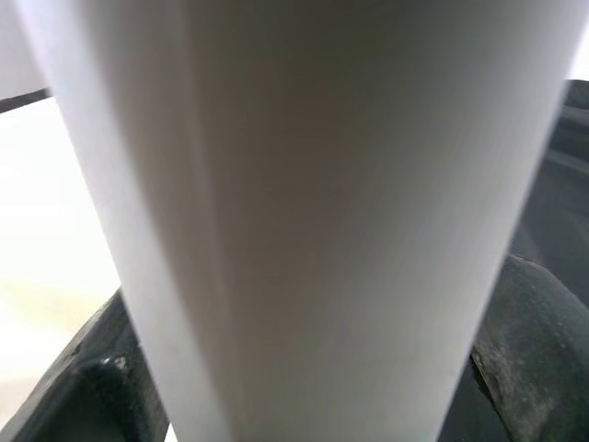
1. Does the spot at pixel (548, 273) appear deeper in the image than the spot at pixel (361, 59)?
yes
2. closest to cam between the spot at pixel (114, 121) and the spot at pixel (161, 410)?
the spot at pixel (114, 121)
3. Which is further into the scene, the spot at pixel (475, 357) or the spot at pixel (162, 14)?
the spot at pixel (475, 357)
